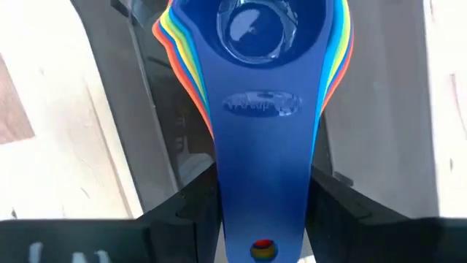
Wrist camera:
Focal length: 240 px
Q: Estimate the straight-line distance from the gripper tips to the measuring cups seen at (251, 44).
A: roughly 60 millimetres
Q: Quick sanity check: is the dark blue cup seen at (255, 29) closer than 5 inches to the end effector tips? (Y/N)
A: Y
